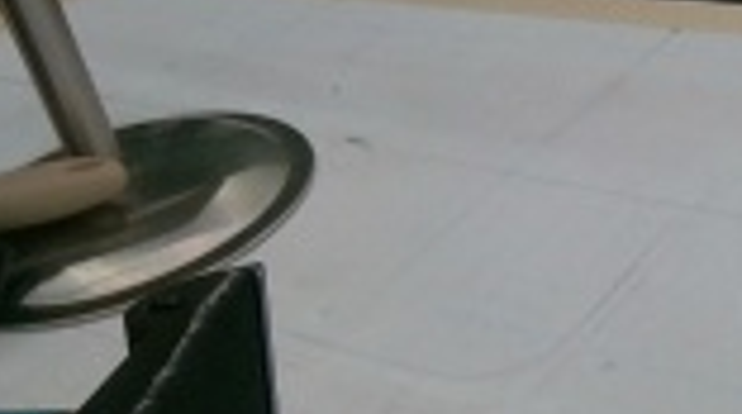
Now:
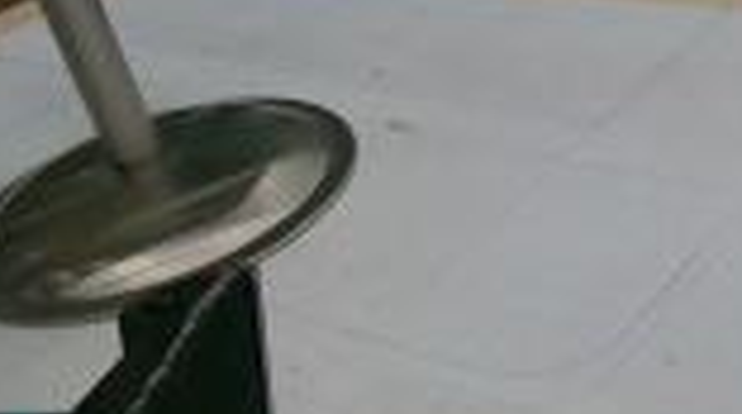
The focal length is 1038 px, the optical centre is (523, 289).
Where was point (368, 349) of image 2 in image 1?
[322, 353]
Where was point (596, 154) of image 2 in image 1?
[545, 169]
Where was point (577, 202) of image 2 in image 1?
[525, 214]
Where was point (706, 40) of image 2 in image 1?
[653, 60]
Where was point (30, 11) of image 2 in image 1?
out of view
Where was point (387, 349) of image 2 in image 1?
[340, 353]
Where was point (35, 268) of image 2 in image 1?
out of view
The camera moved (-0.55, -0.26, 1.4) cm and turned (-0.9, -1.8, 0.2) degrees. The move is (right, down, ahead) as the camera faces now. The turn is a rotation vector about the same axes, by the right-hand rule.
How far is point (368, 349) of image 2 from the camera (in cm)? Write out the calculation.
Match in image 1: (322, 353)
Lens distortion: small
Without the rotation = (322, 353) rotated by (0.9, 1.8, -0.2) degrees = (356, 337)
Parallax in x = 356 − 368 = -12 px
Pixels from centre = 356 − 523 = -167 px
Depth = (focal length × move right − pixels from centre × move ahead) / parallax = (1038 × (-0.55) − (-167) × 1.4) / (-12) = (-570.9 − (-233.8)) / (-12) = -337.1 / (-12) = 28.1 cm
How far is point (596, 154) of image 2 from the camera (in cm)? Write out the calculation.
Match in image 1: (545, 169)
Lens distortion: small
Without the rotation = (545, 169) rotated by (0.9, 1.8, -0.2) degrees = (577, 152)
Parallax in x = 577 − 596 = -19 px
Pixels from centre = 577 − 523 = 54 px
Depth = (focal length × move right − pixels from centre × move ahead) / parallax = (1038 × (-0.55) − 54 × 1.4) / (-19) = (-570.9 − 75.6) / (-19) = -646.5 / (-19) = 34.0 cm
